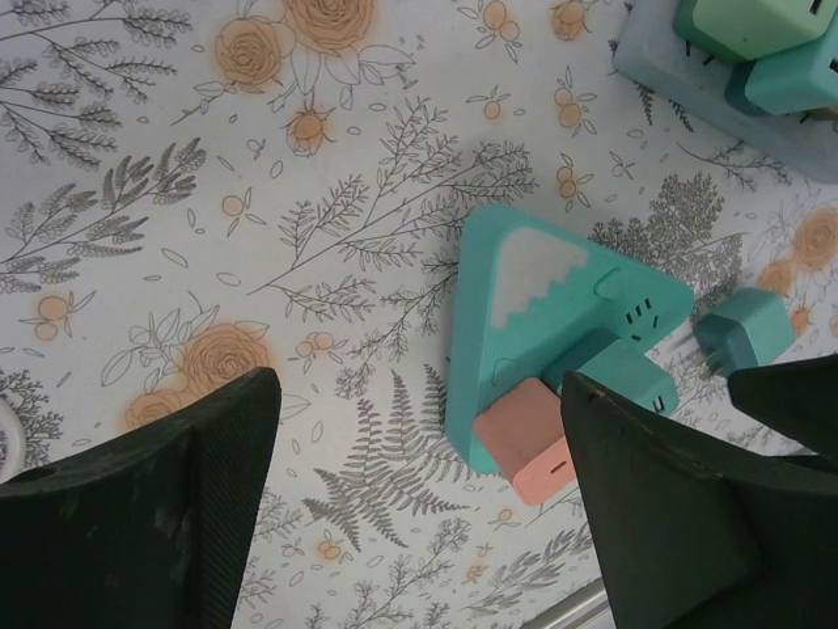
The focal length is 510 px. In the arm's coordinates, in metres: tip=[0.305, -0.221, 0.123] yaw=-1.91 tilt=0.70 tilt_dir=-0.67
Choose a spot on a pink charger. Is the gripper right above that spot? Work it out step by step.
Pink charger: pixel (519, 429)
Spot straight below the gripper: (359, 305)
Error right in the picture: about 0.061 m
Error up in the picture: about -0.047 m
Picture right, in the arm's axes = (cos(yaw), sin(yaw)) = (cos(-1.91), sin(-1.91)) = (-0.333, -0.943)
Picture up, in the arm's axes = (-sin(yaw), cos(yaw)) = (0.943, -0.333)
Move = error right * picture right + error up * picture up = 0.061 * (-0.333, -0.943) + (-0.047) * (0.943, -0.333) = (-0.065, -0.042) m
Goal = tip + move = (0.305, -0.221) + (-0.065, -0.042) = (0.240, -0.263) m
Distance to move = sqrt((-0.065)^2 + (-0.042)^2) = 0.077 m
Lined up (within 0.02 m)? 0.077 >= 0.02, so no
